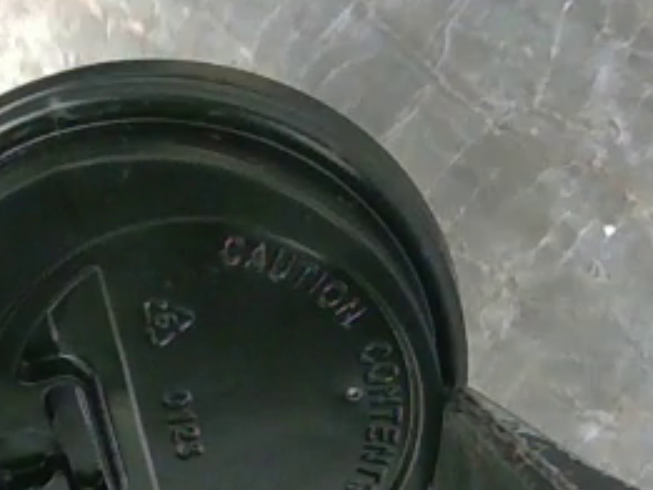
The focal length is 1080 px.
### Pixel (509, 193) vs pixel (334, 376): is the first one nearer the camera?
nope

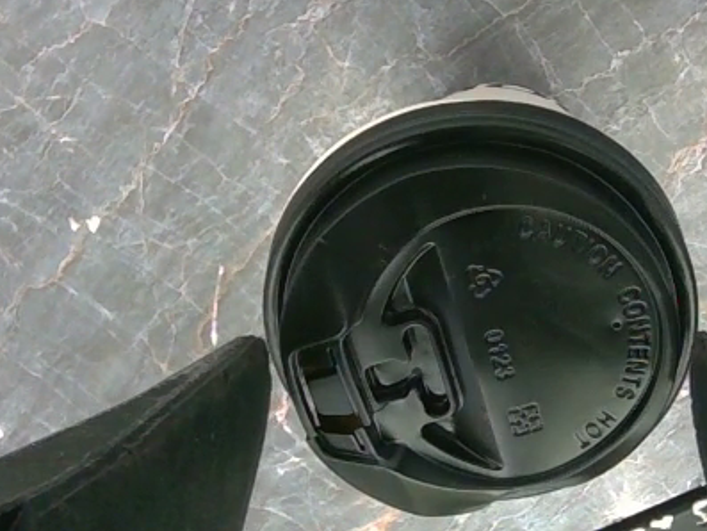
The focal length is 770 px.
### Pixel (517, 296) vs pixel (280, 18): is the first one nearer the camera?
yep

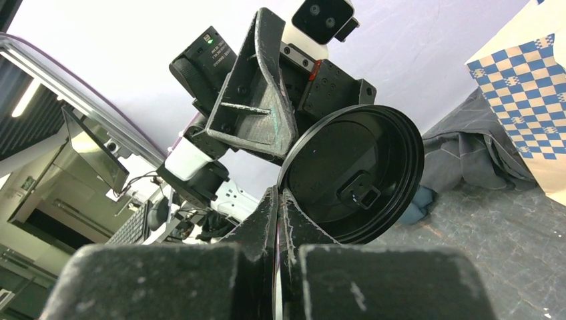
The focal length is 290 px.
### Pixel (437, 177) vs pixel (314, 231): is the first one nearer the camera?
nope

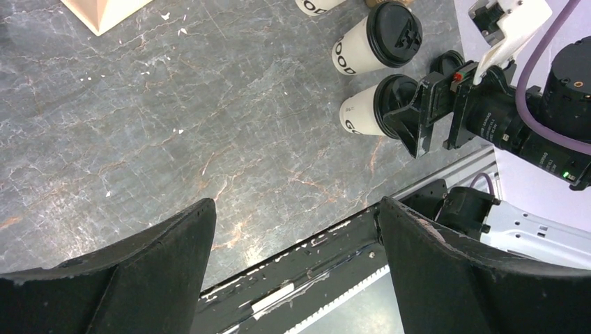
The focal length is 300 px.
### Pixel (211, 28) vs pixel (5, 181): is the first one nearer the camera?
nope

